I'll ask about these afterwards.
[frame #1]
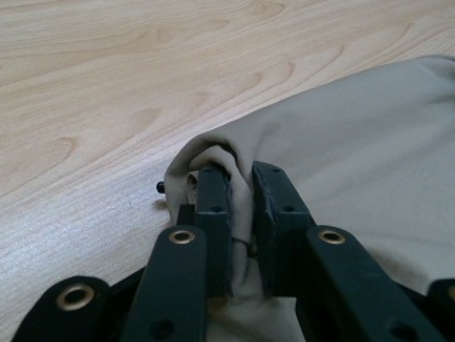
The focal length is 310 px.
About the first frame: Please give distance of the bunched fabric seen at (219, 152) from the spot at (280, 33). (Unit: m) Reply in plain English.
I get 0.192 m.

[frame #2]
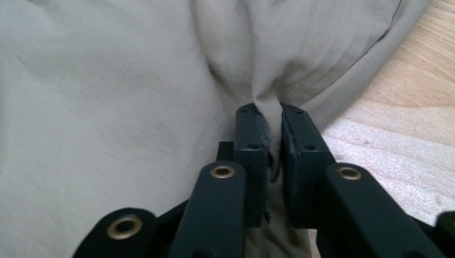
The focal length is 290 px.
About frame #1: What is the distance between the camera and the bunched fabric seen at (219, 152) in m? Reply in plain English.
Depth: 0.104 m.

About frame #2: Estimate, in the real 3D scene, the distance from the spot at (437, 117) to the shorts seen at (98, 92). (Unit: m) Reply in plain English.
The distance is about 0.133 m.

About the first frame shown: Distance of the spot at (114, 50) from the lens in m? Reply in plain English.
Around 0.197 m.

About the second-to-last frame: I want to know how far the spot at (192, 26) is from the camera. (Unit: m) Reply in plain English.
0.231 m from the camera.

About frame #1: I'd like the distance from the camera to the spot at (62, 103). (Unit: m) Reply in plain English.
About 0.167 m.

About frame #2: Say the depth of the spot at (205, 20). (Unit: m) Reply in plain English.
Its depth is about 0.117 m.

